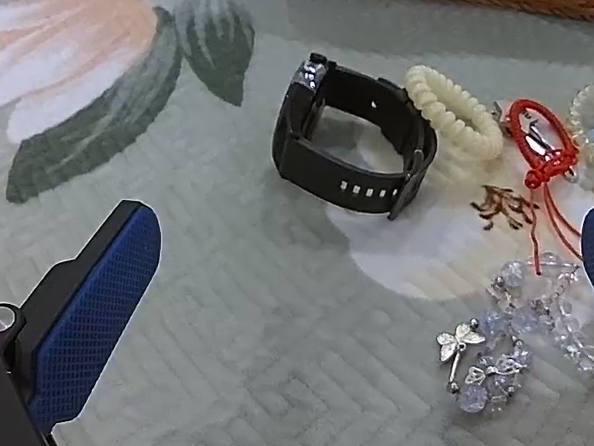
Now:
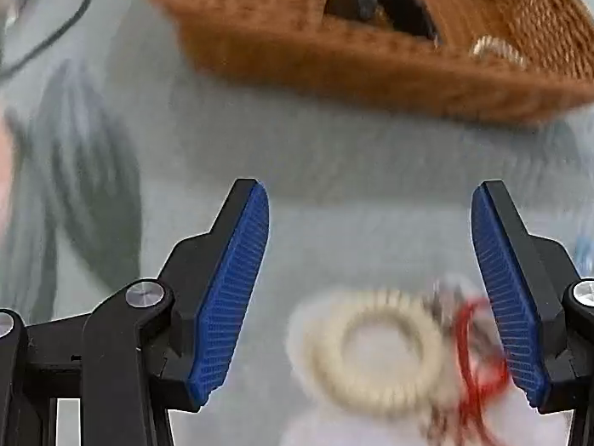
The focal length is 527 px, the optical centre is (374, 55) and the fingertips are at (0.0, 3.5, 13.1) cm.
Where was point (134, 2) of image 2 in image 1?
out of view
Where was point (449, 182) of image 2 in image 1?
[521, 45]
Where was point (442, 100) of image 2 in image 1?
out of view
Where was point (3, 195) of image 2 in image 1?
[146, 42]
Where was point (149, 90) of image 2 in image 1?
out of view
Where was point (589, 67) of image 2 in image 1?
out of view
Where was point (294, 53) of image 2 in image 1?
out of view
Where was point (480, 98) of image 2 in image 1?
out of view
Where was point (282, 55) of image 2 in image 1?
out of view
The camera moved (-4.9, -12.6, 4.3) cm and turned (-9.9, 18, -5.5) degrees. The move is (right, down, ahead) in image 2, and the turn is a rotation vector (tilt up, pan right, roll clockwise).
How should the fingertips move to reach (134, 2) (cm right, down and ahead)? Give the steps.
In image 1: out of view, so can't triangulate
Depth ≈ 29.0 cm
Right of the camera ≈ -14.3 cm
Down from the camera ≈ -3.1 cm
From the fingertips = (right, down, depth) − fingertips = (-14.3, -3.1, 29.0) − (0.0, 3.5, 13.1) = (-14.3, -6.6, 15.9) cm
Between the fingers? no
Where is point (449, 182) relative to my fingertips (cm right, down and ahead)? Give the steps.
In image 1: (521, 45)
Lens distortion: small
Corrected for the turn = (521, 45) rotated by (9.9, -18, 5.5) degrees = (357, -40)
Parallax in y = -40 − 182 = -222 px
Pixels from centre = -40 − 55 = -95 px
Depth = (focal length × move down − pixels from centre × move ahead) ÷ parallax = (527 × (-12.6) − (-95) × 4.3) ÷ (-222) = (-6640.2 − (-408.5)) ÷ (-222) = -6231.7 ÷ (-222) = 28.1 cm
Right of the camera ≈ 4.1 cm
Down from the camera ≈ 6.9 cm
From the fingertips = (right, down, depth) − fingertips = (4.1, 6.9, 28.1) − (0.0, 3.5, 13.1) = (4.1, 3.4, 15.0) cm
Between the fingers? no
